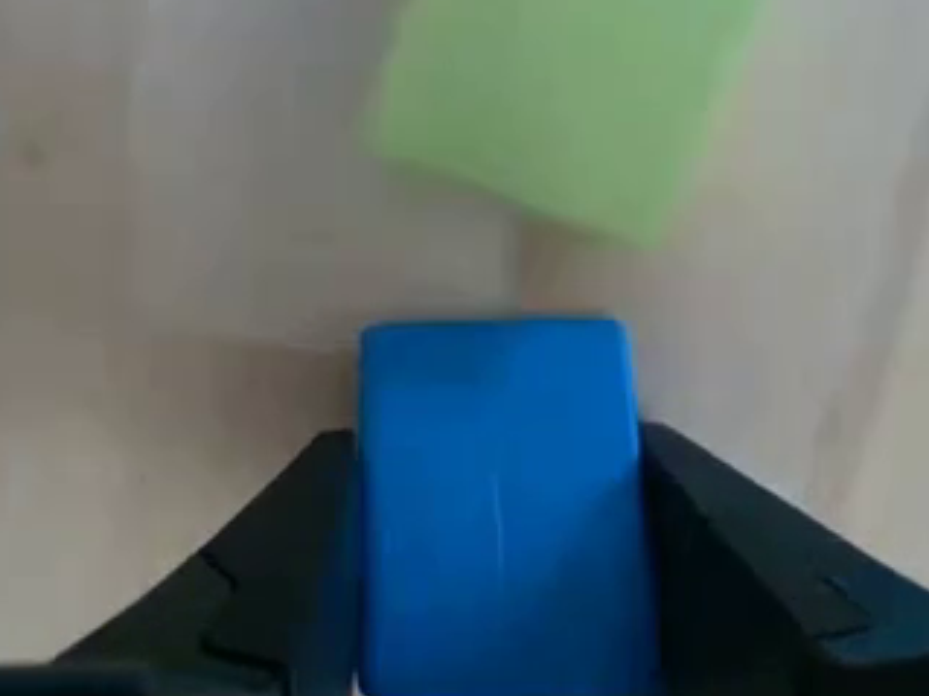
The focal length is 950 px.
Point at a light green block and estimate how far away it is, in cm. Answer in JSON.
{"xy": [572, 50], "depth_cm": 9.1}
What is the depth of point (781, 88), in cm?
10.1
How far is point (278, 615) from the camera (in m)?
0.07
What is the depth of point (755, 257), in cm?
10.7
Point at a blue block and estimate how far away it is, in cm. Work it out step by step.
Position in the image: (499, 508)
Edges: (366, 513), (642, 510)
Apparent size = sqrt((642 - 366)^2 + (513 - 510)^2) = 276 px
True size ≈ 2.7 cm
Depth = focal length * true size / apparent size = 950 * 2.7 / 276 = 9.3 cm
